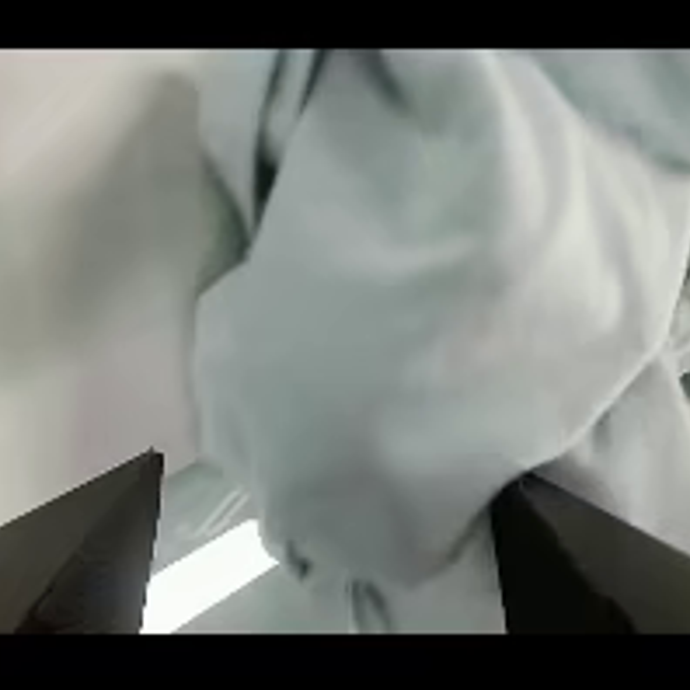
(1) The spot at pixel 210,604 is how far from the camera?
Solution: Approximately 9.3 inches.
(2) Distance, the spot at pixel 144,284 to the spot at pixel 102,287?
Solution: Approximately 0.5 inches.
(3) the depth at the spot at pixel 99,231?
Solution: Approximately 7.8 inches.
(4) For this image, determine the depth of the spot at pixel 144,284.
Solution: Approximately 8.3 inches.
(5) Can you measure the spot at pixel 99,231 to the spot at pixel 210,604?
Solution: Approximately 4.3 inches.
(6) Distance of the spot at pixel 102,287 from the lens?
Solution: Approximately 7.9 inches.
